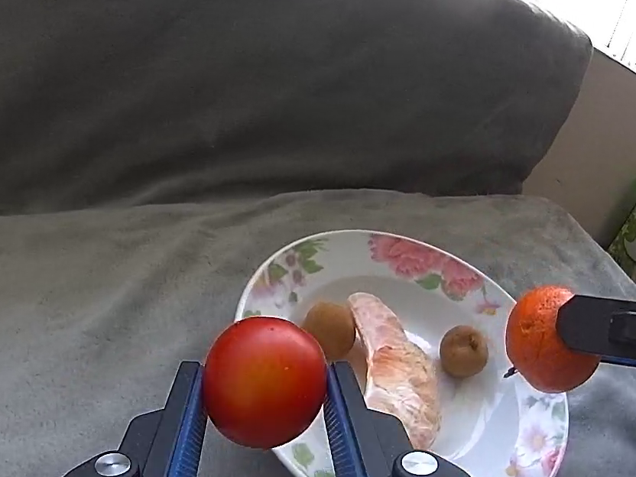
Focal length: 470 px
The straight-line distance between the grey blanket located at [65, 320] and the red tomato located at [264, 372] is 15.1 centimeters.
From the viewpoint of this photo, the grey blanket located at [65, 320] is 21.9 centimeters away.
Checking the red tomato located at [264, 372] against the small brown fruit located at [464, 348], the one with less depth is the red tomato.
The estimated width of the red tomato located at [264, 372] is 3.0 centimeters.
